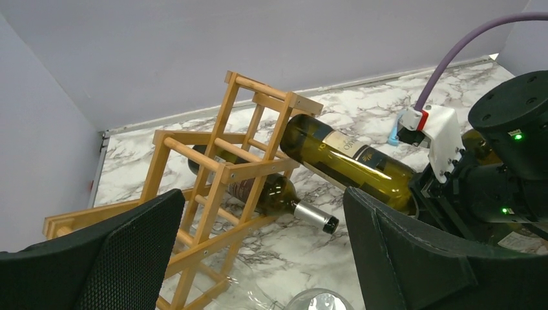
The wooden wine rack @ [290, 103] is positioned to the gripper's right.
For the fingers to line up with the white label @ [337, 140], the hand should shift 0.095 metres right.
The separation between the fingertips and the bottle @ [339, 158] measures 0.253 metres.
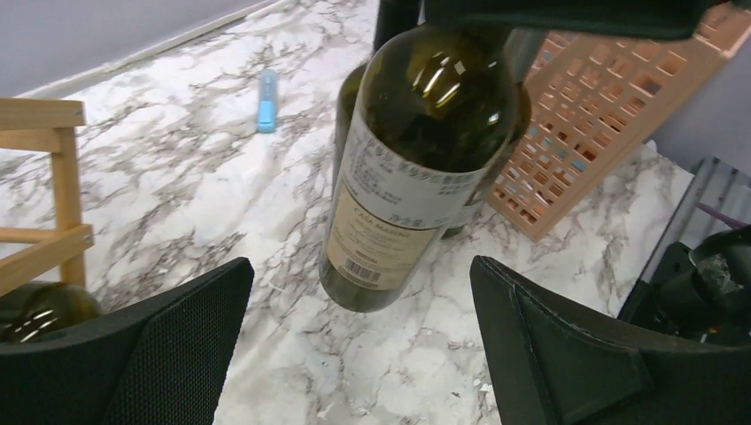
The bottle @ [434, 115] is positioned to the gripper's right.
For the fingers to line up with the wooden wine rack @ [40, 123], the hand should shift 0.230 metres left.
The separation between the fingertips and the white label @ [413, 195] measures 0.049 metres.
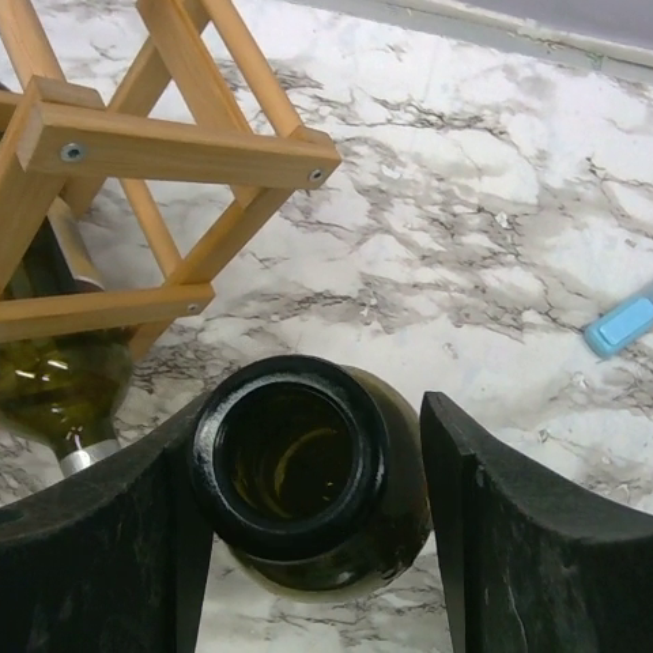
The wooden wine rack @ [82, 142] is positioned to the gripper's left.
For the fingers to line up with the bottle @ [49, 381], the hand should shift 0.138 metres left.
